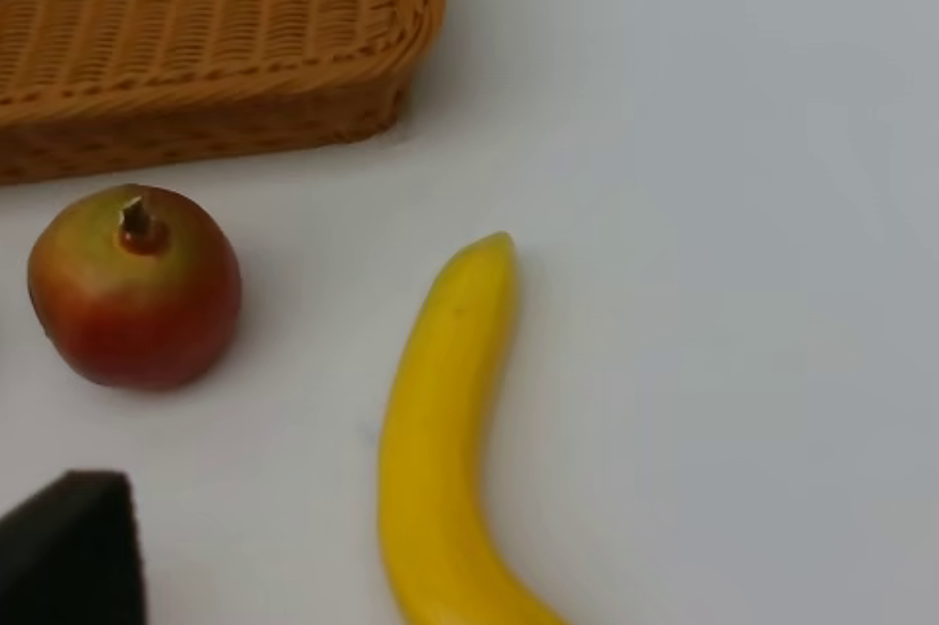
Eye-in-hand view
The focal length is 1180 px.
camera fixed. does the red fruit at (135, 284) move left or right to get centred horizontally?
right
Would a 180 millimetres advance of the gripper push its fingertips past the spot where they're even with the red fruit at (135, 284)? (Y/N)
N
